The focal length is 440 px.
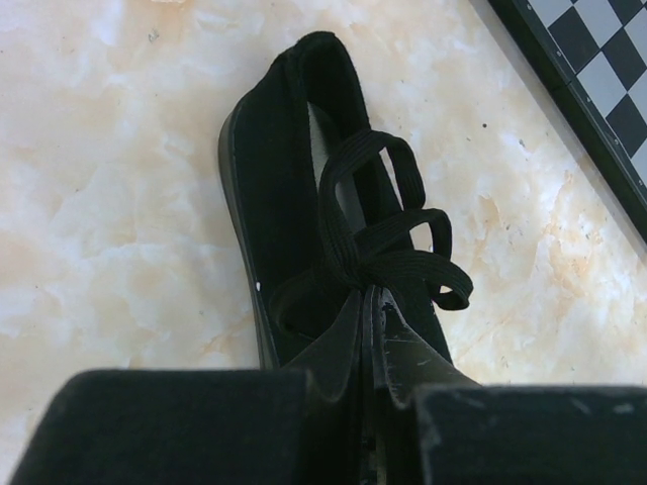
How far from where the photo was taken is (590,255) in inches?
11.40

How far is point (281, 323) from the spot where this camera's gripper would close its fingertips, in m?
0.046

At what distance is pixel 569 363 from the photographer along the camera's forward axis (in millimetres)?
272

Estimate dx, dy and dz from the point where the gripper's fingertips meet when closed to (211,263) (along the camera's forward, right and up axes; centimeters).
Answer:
(6.1, -6.7, 1.0)

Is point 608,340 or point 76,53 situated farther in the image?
point 608,340

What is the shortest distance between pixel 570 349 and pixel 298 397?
29.8 centimetres

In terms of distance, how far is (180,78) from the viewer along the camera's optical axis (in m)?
0.214

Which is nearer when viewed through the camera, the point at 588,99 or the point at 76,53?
the point at 76,53

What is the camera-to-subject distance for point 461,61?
0.886ft

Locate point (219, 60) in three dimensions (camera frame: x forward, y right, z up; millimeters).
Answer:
(221, -50, 90)

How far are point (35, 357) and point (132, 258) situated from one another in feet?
0.169

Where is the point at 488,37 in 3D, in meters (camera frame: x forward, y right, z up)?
(0.280, 0.110, 0.137)

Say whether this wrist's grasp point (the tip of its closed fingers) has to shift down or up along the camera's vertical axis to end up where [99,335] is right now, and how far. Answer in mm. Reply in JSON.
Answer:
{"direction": "down", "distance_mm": 20}

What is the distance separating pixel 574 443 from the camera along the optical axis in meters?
0.030

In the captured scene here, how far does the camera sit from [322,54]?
16.8cm

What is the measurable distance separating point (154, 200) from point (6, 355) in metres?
0.081

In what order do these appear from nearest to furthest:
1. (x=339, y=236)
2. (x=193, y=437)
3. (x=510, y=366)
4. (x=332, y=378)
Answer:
1. (x=193, y=437)
2. (x=332, y=378)
3. (x=339, y=236)
4. (x=510, y=366)

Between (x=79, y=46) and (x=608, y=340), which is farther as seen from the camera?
(x=608, y=340)

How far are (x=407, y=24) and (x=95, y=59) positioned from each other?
16.9 centimetres

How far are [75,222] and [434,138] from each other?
189 mm

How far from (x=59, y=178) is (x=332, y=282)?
126 millimetres

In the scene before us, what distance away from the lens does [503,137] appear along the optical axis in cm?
27.5

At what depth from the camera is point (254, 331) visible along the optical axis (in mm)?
212

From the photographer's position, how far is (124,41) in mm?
208

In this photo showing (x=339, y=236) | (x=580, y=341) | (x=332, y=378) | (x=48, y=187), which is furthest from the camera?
(x=580, y=341)

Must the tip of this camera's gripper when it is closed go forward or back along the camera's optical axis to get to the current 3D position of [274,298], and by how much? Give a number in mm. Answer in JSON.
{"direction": "forward", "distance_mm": 30}

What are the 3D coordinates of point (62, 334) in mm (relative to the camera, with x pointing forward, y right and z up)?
(188, -105, -37)
